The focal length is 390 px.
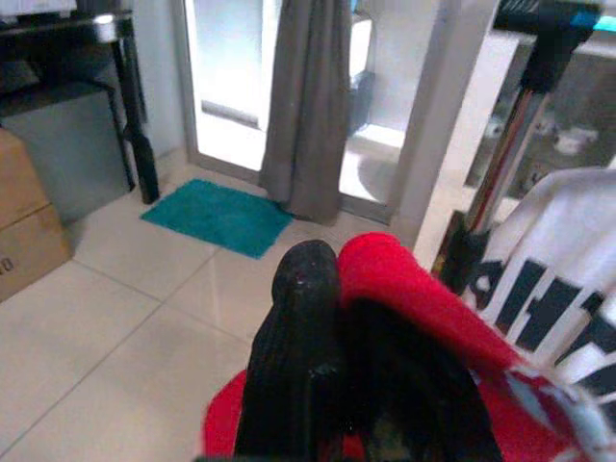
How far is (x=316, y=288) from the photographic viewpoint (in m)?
0.070

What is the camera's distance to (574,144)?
2.745ft

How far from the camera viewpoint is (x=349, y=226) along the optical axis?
60.99 inches

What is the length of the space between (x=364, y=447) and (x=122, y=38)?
148.5 cm

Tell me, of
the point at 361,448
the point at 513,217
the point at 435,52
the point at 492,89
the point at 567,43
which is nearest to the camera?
the point at 361,448

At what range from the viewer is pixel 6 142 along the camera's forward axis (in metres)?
1.053

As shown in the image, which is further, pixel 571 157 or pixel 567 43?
pixel 571 157

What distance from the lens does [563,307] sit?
1.326 feet

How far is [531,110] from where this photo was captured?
0.266 meters

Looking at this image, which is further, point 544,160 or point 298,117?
point 298,117

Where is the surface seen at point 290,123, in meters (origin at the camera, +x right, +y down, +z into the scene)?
(-0.073, -0.349, 1.276)

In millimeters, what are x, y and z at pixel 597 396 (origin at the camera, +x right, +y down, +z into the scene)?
(286, 166, 393)

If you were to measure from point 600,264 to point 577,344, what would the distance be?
0.089 meters

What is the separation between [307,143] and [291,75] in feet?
0.722

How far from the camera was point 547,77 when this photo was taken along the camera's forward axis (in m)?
0.250

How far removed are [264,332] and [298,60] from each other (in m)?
1.212

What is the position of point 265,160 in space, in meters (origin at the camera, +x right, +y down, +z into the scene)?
(-0.171, -0.254, 1.413)

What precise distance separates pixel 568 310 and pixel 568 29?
0.284 meters

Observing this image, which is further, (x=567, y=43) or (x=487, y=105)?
(x=487, y=105)

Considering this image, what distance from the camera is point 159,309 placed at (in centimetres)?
117.9

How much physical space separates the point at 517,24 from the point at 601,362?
1.084ft

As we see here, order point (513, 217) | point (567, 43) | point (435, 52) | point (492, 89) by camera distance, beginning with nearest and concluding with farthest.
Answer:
1. point (567, 43)
2. point (513, 217)
3. point (492, 89)
4. point (435, 52)

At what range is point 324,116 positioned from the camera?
48.56 inches
